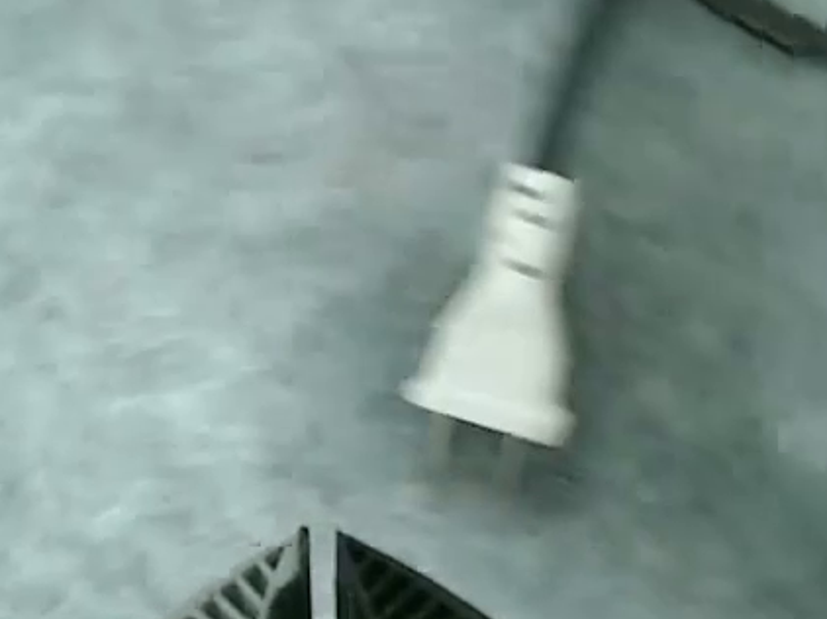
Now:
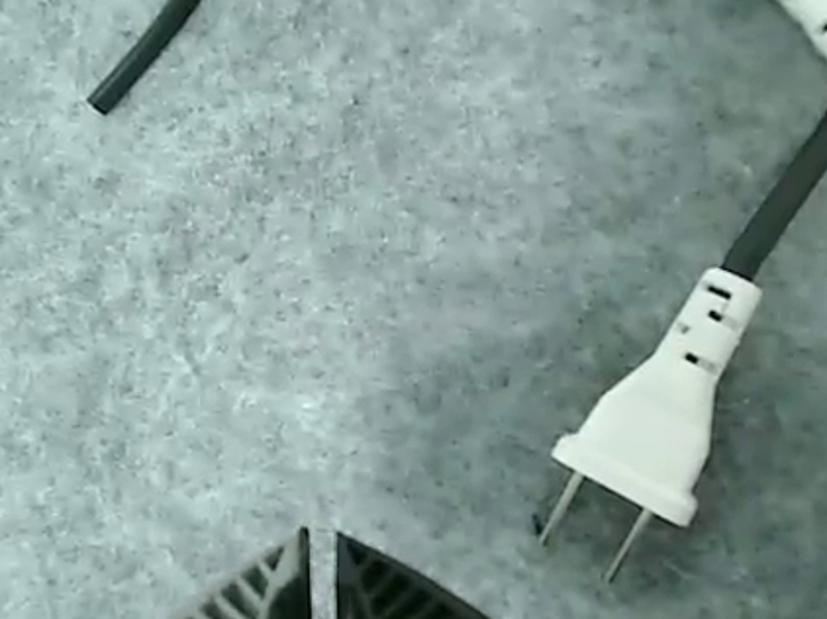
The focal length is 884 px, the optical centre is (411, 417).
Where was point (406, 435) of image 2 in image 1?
[275, 410]
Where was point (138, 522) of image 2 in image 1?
[47, 554]
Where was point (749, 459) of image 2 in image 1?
[608, 356]
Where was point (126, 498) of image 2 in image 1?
[30, 534]
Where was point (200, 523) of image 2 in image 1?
[105, 542]
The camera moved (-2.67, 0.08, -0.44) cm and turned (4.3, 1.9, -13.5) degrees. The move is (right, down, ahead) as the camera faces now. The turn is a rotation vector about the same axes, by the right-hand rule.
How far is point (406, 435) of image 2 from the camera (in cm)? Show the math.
Match in image 1: (275, 410)
Lens distortion: small
With the camera's turn undone = (275, 410) rotated by (-4.3, -1.9, 13.5) degrees = (243, 441)
Shift in x = 243 - 406 = -163 px
Pixels from centre = 243 - 411 = -168 px
Depth = (focal length * move right - pixels from centre * move ahead) / shift = (884 * (-2.67) - (-168) * (-0.44)) / (-163) = (-2360.28 - 73.92) / (-163) = -2434.2 / (-163) = 14.9 cm
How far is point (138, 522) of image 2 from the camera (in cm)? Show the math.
Match in image 1: (47, 554)
Lens distortion: small
With the camera's turn undone = (47, 554) rotated by (-4.3, -1.9, 13.5) degrees = (-22, 530)
Shift in x = -22 - 138 = -160 px
Pixels from centre = -22 - 411 = -433 px
Depth = (focal length * move right - pixels from centre * move ahead) / shift = (884 * (-2.67) - (-433) * (-0.44)) / (-160) = (-2360.28 - 190.52) / (-160) = -2550.8 / (-160) = 15.9 cm
